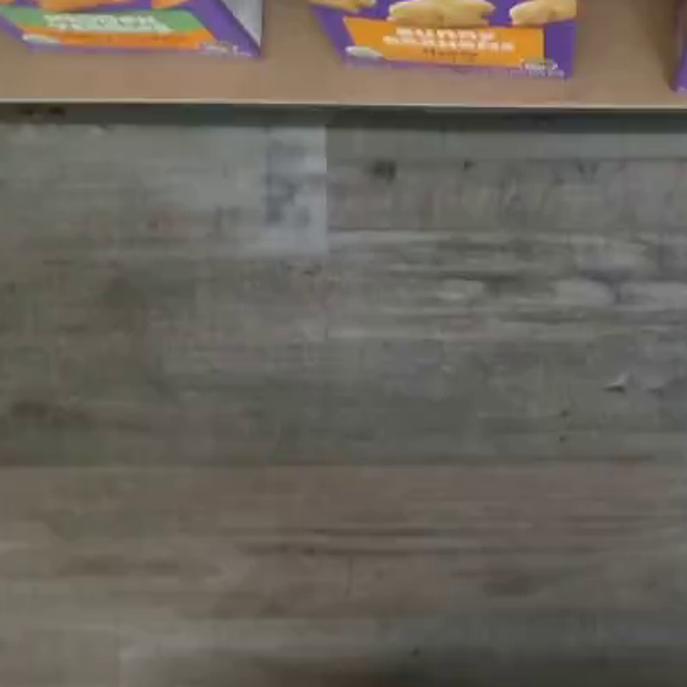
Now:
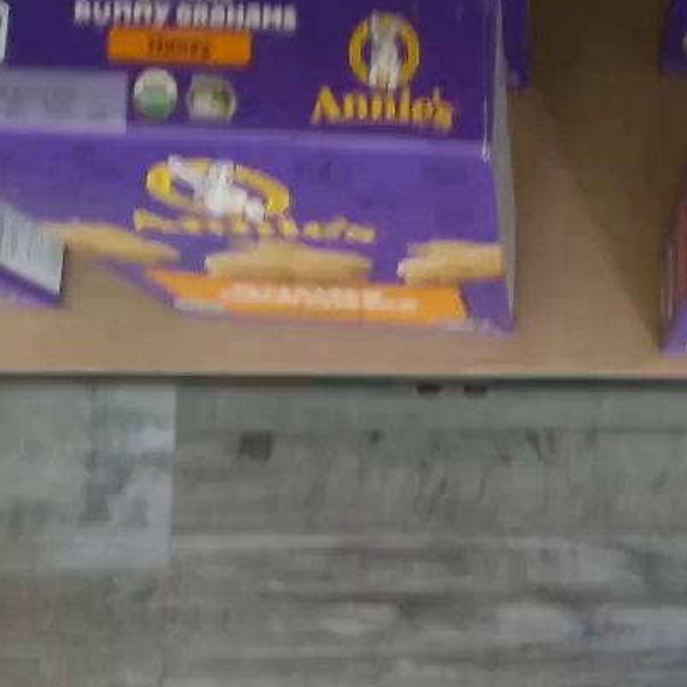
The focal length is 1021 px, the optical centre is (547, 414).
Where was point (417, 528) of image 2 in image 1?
[498, 228]
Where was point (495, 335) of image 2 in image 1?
[558, 79]
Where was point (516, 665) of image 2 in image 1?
[568, 322]
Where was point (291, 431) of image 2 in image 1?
[408, 160]
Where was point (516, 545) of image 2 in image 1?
[567, 240]
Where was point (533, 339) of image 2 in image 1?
[584, 80]
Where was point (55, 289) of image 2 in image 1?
[258, 44]
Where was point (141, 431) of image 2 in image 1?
[303, 158]
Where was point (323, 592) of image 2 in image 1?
[435, 272]
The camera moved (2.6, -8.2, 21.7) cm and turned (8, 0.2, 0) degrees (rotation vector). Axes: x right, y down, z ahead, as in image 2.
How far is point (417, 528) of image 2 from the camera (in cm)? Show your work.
Match in image 1: (498, 228)
Lens distortion: small
Corrected for the turn = (498, 228) rotated by (-8, -0.2, 0) degrees = (495, 373)
Parallax in y = 373 - 528 = -155 px
Pixels from centre = 373 - 414 = -41 px
Depth = (focal length · move down - pixels from centre · move ahead) / parallax = (1021 · (-8.2) - (-41) · 21.7) / (-155) = (-8372.2 - (-889.7)) / (-155) = -7482.5 / (-155) = 48.3 cm
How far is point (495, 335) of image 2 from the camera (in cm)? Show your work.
Match in image 1: (558, 79)
Lens distortion: small
Corrected for the turn = (558, 79) rotated by (-8, -0.2, 0) degrees = (554, 231)
Parallax in y = 231 - 335 = -104 px
Pixels from centre = 231 - 414 = -183 px
Depth = (focal length · move down - pixels from centre · move ahead) / parallax = (1021 · (-8.2) - (-183) · 21.7) / (-104) = (-8372.2 - (-3971.1)) / (-104) = -4401.1 / (-104) = 42.3 cm
